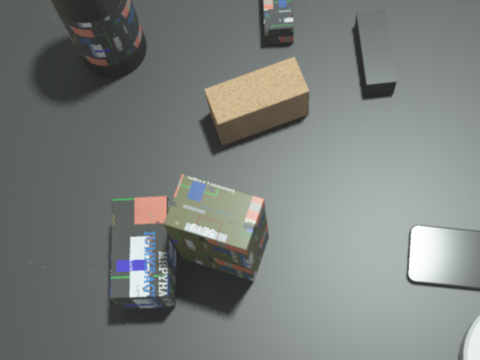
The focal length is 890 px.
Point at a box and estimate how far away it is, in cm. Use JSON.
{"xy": [142, 253], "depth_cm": 101.7}
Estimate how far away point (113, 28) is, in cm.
105.1
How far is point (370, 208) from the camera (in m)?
1.091
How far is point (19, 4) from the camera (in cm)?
121.0
